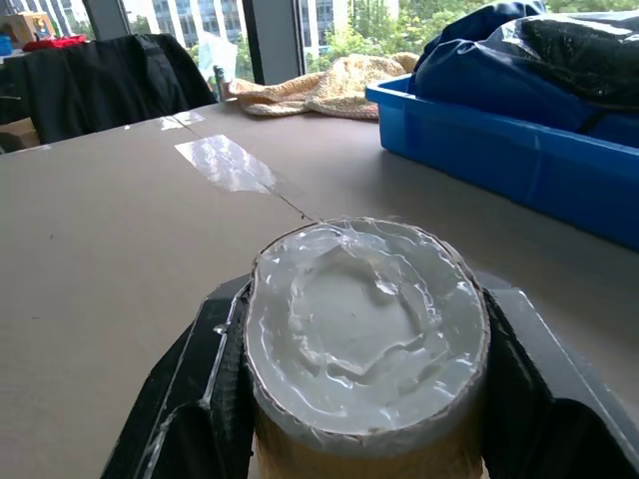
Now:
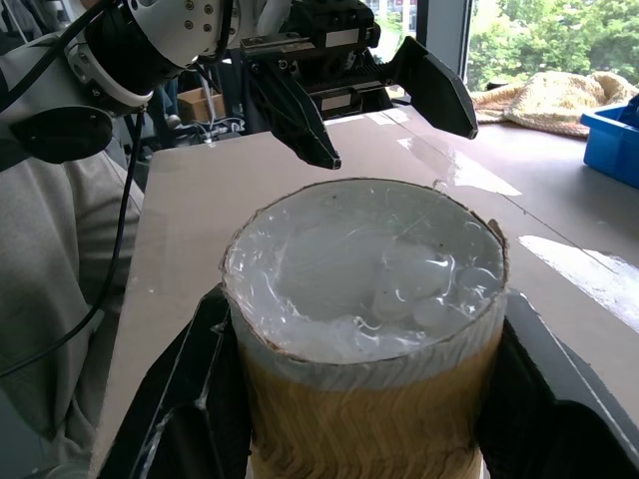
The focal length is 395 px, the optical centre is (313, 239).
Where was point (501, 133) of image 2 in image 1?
[302, 124]
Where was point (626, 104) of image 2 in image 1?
[411, 74]
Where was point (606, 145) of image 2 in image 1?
[395, 121]
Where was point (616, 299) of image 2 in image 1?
hidden
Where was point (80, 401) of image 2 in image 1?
out of view
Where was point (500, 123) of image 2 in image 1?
[302, 114]
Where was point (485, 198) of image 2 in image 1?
[263, 202]
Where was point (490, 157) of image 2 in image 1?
[281, 152]
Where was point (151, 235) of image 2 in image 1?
out of view
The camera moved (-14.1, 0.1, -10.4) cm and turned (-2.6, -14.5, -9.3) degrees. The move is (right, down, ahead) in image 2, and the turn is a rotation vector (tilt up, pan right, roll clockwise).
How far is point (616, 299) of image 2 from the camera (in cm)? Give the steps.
Match in image 1: hidden, so can't triangulate
Depth ~ 28.0 cm
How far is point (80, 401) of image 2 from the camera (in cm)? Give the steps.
Match in image 1: out of view, so can't triangulate
Depth ~ 67.9 cm
